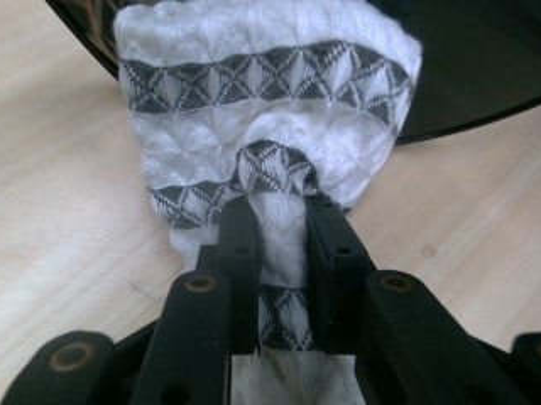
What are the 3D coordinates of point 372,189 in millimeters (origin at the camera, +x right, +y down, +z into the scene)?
(42, -5, 155)

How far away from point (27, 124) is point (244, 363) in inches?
4.28

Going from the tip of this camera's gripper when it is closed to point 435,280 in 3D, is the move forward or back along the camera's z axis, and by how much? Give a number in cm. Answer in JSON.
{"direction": "forward", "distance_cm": 3.9}

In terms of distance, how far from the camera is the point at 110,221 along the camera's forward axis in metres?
0.122

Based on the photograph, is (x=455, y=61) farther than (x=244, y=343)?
Yes

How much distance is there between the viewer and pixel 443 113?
14.5 cm

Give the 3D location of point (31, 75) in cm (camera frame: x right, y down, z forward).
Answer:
(-8.7, -4.7, 12.6)

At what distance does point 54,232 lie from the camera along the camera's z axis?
0.381ft

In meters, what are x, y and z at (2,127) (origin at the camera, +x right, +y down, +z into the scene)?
(-0.093, -0.026, 0.119)

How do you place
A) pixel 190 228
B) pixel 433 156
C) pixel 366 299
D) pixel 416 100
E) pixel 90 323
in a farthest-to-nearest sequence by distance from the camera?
pixel 433 156 > pixel 416 100 > pixel 90 323 > pixel 190 228 > pixel 366 299

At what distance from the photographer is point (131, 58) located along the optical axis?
7.4 centimetres

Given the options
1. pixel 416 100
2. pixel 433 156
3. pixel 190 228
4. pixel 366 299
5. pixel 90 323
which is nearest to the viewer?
pixel 366 299

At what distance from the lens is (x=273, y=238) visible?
3.32 inches

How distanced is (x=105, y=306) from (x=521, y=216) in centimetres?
17.8

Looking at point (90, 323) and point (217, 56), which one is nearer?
point (217, 56)

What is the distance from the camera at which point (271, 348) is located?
0.277 feet

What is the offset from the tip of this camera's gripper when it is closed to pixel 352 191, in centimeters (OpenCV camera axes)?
(2.0, -1.0, -1.8)

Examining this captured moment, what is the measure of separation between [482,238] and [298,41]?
0.433 feet

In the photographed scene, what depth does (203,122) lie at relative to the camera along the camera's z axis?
8.1cm

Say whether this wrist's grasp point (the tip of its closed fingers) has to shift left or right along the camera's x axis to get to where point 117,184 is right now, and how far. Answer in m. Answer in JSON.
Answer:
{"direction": "left", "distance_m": 0.055}

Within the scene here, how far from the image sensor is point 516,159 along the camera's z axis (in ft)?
0.597

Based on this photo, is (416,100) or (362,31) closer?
(362,31)

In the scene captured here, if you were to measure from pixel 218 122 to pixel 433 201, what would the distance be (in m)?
0.116

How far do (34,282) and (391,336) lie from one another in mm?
108

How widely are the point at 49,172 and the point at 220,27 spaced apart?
0.085 metres

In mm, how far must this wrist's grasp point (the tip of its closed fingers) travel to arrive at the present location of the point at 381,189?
63

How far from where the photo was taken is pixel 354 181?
9.5 centimetres
